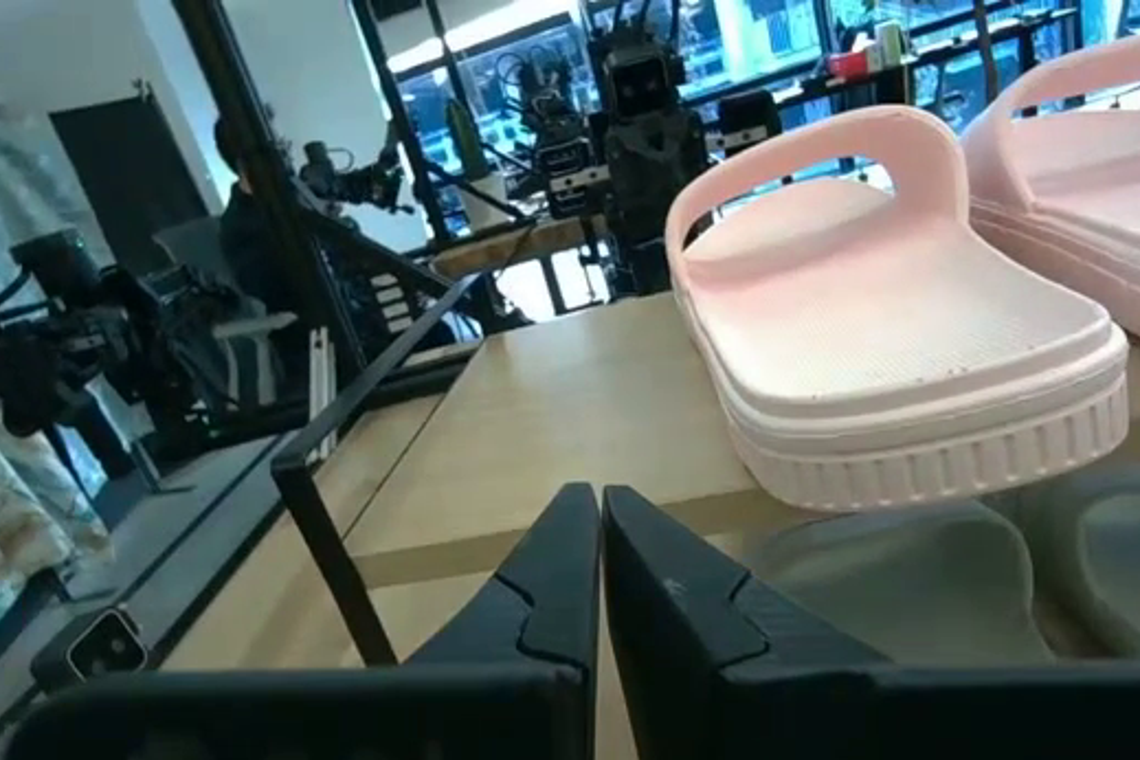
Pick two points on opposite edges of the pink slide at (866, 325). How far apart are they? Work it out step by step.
Actual span ≈ 8.6 cm
Edge pixels: (716, 384), (1019, 266)
Span in the image = sqrt((1019 - 716)^2 + (384 - 266)^2) = 325 px
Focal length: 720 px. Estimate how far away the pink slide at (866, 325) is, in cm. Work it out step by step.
Distance = focal length * actual span / span in the image = 720 * 8.6 / 325 = 19.1 cm
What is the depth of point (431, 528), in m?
0.198
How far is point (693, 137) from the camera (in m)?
0.537
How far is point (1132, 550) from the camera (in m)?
0.267
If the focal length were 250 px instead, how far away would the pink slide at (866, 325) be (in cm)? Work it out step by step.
Distance = focal length * actual span / span in the image = 250 * 8.6 / 325 = 6.6 cm
